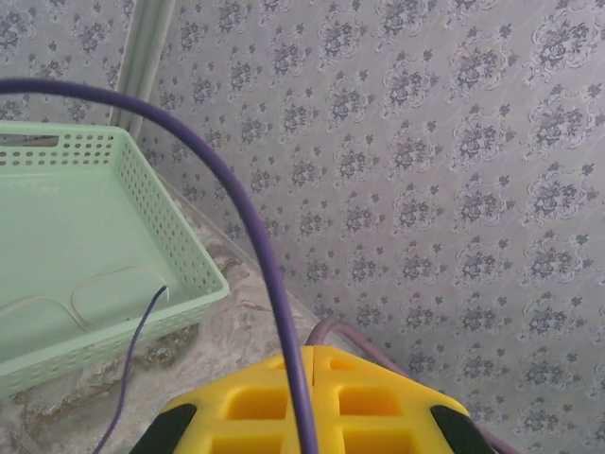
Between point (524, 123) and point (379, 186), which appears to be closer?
point (524, 123)

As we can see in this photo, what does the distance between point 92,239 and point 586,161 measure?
631 mm

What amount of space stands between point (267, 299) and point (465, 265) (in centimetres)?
30.2

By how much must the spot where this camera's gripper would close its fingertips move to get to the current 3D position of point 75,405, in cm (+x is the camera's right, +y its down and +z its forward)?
(-23.3, 14.2, 27.4)

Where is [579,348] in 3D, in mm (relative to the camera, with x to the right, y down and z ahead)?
(370, 164, 497)

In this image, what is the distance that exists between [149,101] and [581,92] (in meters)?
0.675

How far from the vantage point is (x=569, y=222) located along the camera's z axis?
0.454 meters

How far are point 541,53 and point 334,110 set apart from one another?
0.853 ft

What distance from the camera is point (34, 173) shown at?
530mm

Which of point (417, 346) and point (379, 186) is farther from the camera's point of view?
point (417, 346)

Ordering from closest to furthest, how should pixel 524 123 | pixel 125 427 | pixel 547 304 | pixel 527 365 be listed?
pixel 125 427 < pixel 524 123 < pixel 547 304 < pixel 527 365

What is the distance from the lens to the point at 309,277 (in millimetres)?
665

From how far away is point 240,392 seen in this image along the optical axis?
2.76 inches

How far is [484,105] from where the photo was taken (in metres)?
0.454

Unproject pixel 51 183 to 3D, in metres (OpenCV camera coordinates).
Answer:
(-0.373, -0.064, 0.536)

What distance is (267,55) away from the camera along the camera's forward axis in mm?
561

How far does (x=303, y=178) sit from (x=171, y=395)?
361mm

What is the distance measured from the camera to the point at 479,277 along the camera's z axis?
527 millimetres

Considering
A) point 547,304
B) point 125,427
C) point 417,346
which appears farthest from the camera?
point 417,346

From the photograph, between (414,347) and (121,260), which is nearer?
(121,260)

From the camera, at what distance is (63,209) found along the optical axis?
0.517 m

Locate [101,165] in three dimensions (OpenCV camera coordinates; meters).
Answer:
(-0.332, -0.099, 0.595)

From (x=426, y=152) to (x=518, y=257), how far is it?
18.7 cm

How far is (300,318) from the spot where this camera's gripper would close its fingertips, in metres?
0.520

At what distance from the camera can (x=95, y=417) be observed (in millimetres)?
368

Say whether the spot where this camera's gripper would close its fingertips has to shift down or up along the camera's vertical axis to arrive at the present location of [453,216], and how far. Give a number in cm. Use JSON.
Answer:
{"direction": "up", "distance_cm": 5.1}

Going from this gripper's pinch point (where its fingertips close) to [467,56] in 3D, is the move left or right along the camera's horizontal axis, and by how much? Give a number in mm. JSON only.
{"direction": "right", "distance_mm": 193}
